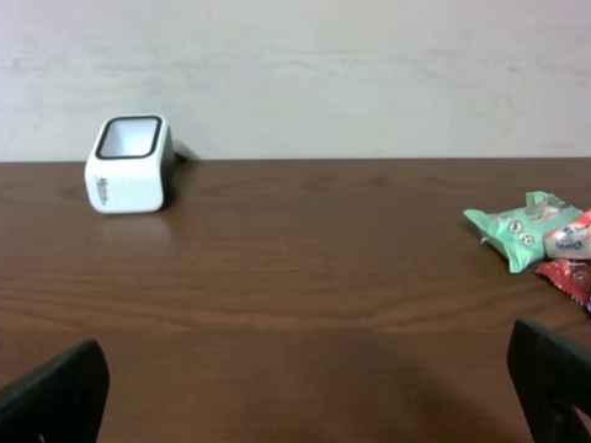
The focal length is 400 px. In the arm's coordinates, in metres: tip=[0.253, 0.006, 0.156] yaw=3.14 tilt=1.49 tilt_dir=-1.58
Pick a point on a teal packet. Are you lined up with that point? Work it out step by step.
Teal packet: pixel (514, 229)
Going straight down, the gripper lands: below the image
Offset right in the image ~ 0.208 m
Offset up in the image ~ 0.263 m
Image right, in the arm's axes = (cos(yaw), sin(yaw)) = (cos(3.14), sin(3.14)) = (-1.000, 0.002)
Image up, in the arm's axes = (-sin(yaw), cos(yaw)) = (-0.002, -1.000)
Move = offset right * image right + offset up * image up = 0.208 * (-1.000, 0.002) + 0.263 * (-0.002, -1.000) = (-0.209, -0.263) m
Goal = tip + move = (0.253, 0.006) + (-0.209, -0.263) = (0.044, -0.257) m
Length of the move = sqrt((-0.209)**2 + (-0.263)**2) = 0.336 m
Lined up (within 0.02 m)? 0.336 >= 0.02, so no
